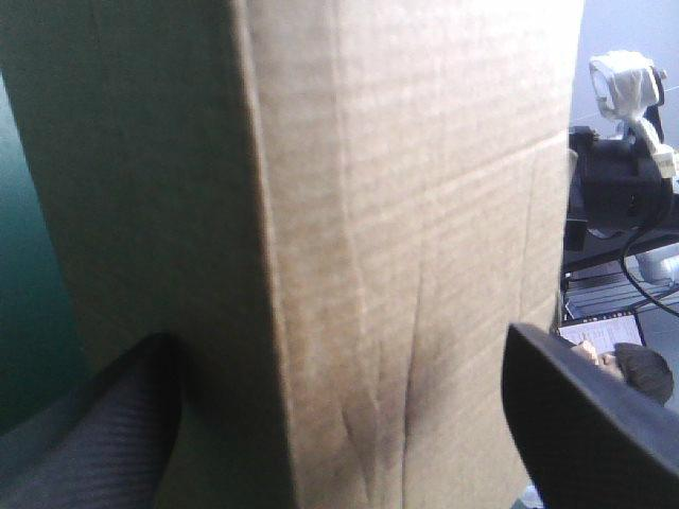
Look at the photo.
Where is the box near 403,212 relative to my fingertips, in my own frame?
Answer: 1 cm to the right, 4 cm up and 1 cm forward in the hand's frame.
